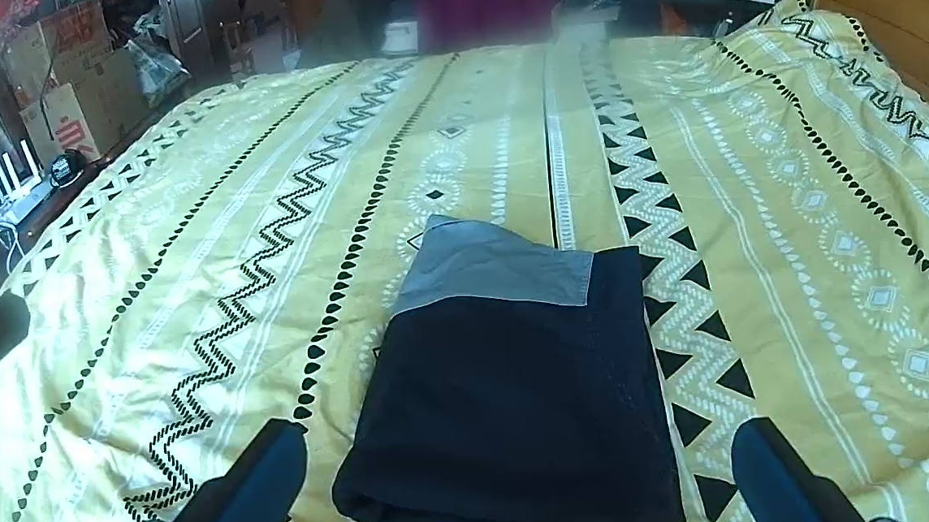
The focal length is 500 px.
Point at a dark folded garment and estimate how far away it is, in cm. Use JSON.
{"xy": [523, 382], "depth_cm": 40.0}
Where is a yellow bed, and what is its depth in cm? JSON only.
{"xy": [807, 228], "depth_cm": 56.7}
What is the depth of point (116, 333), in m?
0.482
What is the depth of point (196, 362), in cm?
45.4
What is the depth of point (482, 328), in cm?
43.9
